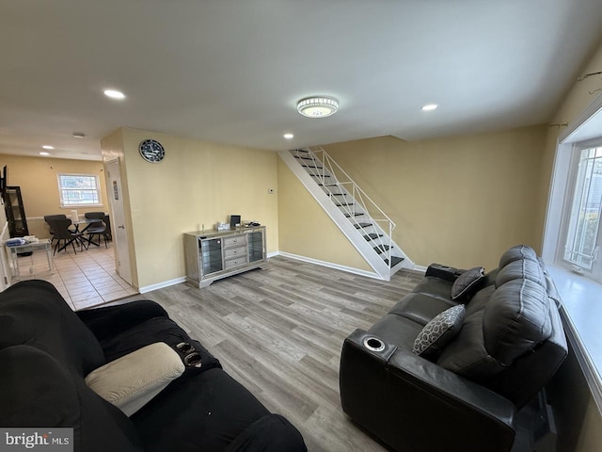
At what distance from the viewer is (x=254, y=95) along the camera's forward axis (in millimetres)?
2197

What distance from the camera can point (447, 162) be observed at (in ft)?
13.3

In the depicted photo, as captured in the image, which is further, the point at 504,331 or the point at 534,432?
the point at 534,432

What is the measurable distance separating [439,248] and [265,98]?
12.5 feet

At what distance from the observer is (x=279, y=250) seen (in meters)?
5.80

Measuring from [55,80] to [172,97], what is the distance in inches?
32.0

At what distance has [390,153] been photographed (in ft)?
15.0

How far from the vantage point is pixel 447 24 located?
1303 mm

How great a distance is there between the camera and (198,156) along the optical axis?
4.15 metres

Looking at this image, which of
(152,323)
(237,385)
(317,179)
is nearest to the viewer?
(237,385)

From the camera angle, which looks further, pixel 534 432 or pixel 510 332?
pixel 534 432

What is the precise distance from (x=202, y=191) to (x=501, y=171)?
15.7 feet

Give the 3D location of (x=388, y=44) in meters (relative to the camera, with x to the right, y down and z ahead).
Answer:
(0.53, -1.11, 1.48)

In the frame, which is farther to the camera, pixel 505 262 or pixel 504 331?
pixel 505 262

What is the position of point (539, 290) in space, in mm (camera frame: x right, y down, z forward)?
(1358, 367, 1375)

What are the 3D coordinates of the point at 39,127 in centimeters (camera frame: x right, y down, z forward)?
(-356, -134, 328)

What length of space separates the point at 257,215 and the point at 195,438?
14.4ft

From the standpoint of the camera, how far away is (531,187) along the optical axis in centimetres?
342

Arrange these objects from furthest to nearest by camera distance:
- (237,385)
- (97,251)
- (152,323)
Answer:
(97,251) > (152,323) > (237,385)

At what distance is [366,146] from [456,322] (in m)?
4.06

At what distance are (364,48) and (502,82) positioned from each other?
52.0 inches

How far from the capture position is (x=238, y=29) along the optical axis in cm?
133

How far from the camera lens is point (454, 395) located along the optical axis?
1133 millimetres
